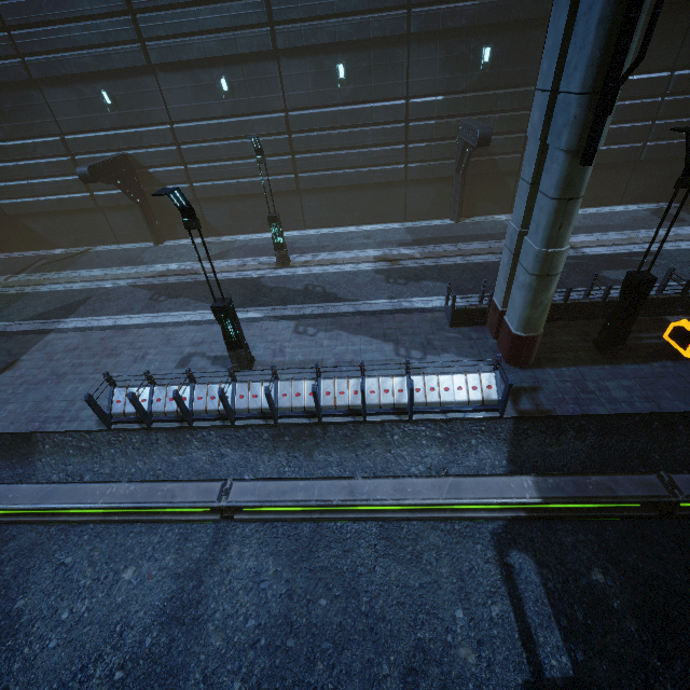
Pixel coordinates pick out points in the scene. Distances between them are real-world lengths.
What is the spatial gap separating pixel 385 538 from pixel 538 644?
3.20 metres

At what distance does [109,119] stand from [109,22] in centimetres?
401

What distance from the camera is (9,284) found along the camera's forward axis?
18406 mm

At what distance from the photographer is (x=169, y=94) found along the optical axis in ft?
55.8

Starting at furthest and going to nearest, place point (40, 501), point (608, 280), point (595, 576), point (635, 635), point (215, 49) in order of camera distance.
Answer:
point (215, 49) → point (608, 280) → point (40, 501) → point (595, 576) → point (635, 635)

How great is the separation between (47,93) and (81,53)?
2.98 meters

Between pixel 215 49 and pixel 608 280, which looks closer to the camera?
pixel 608 280

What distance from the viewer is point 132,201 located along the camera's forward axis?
19.2 m

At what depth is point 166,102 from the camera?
56.5 ft

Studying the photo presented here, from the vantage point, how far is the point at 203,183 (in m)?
19.4

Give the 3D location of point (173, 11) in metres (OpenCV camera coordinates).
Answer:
(-7.48, -14.52, 15.01)

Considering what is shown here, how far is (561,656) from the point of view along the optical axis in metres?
6.08

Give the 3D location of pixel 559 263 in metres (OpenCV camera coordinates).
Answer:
(5.04, -1.92, 8.12)

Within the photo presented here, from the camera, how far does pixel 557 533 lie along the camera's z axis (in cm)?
762

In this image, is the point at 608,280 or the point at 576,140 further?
the point at 608,280

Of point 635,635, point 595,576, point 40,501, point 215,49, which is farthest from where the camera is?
point 215,49

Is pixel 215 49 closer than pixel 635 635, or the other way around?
pixel 635 635

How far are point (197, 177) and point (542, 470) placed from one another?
68.6ft

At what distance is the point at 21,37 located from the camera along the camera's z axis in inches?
618

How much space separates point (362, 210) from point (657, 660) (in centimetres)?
1995

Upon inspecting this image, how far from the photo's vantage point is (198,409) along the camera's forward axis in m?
9.57

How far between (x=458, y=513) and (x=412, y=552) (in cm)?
137

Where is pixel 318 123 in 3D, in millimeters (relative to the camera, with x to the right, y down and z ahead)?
(-1330, -11158, 17375)
